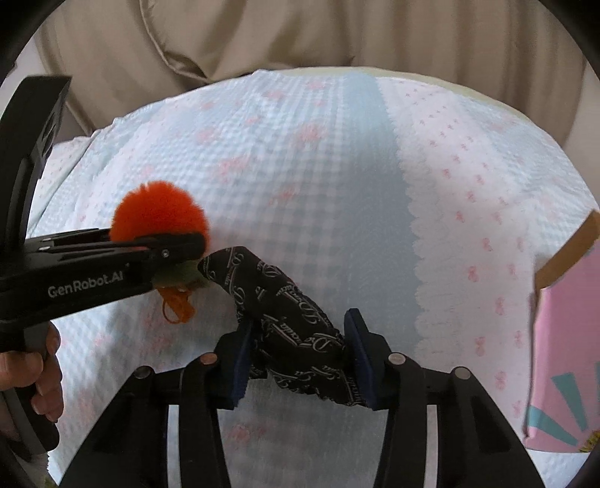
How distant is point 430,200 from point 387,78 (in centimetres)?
35.7

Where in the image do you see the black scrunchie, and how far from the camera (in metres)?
[289,323], 0.098 metres

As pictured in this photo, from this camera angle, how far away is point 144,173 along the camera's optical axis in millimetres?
265

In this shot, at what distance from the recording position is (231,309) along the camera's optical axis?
0.150m

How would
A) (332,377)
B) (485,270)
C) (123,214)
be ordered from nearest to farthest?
1. (332,377)
2. (123,214)
3. (485,270)

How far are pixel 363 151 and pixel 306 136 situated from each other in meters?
0.069

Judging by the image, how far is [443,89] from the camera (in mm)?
323

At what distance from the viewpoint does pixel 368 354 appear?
0.079m

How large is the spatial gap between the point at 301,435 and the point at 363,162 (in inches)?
9.13

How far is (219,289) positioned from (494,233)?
23.6 centimetres

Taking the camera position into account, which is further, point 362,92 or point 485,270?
point 362,92

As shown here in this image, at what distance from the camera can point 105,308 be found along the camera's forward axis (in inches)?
6.30

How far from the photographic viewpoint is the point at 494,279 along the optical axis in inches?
5.27

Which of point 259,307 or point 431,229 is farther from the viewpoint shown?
point 431,229

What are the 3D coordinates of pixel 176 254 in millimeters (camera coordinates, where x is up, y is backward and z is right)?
(-1, -120, -71)

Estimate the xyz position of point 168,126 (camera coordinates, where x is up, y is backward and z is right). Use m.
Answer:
(0.241, -0.340, -0.250)

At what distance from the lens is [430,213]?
0.173 m

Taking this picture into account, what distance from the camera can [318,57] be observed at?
0.456 metres
